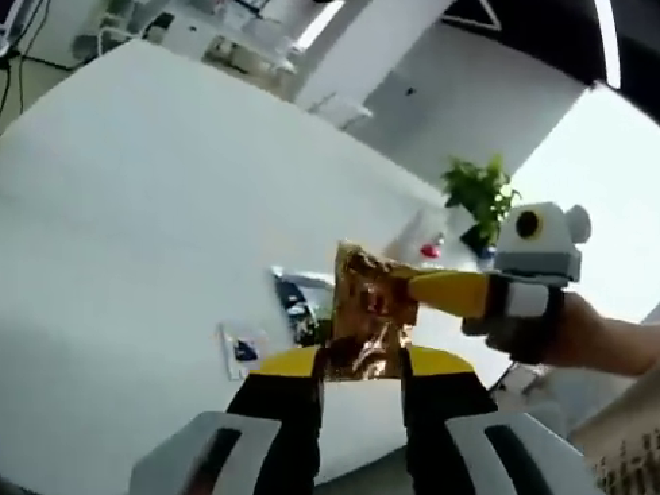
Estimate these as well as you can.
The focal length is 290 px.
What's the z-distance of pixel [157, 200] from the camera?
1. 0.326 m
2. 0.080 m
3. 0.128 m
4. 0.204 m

1

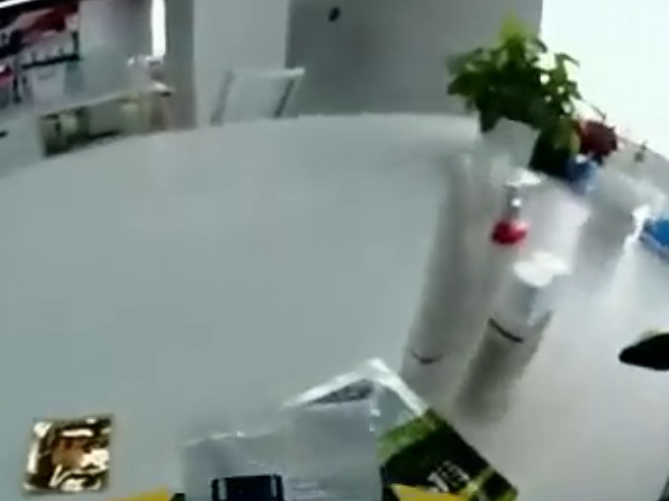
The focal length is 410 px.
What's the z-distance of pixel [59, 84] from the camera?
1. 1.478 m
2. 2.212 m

2

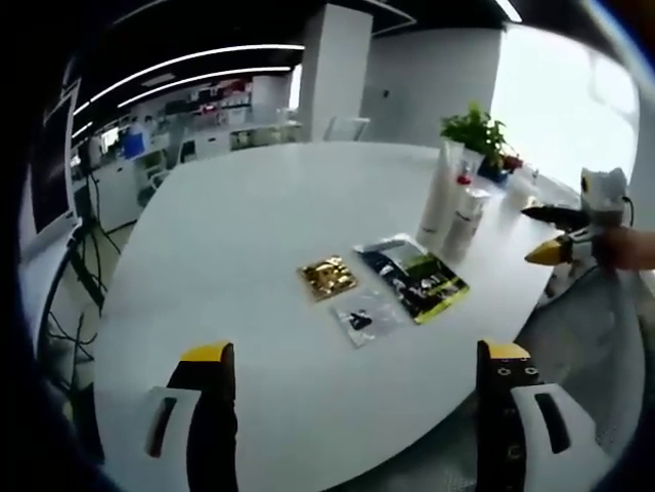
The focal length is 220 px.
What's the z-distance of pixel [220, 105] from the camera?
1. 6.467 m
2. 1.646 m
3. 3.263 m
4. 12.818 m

3

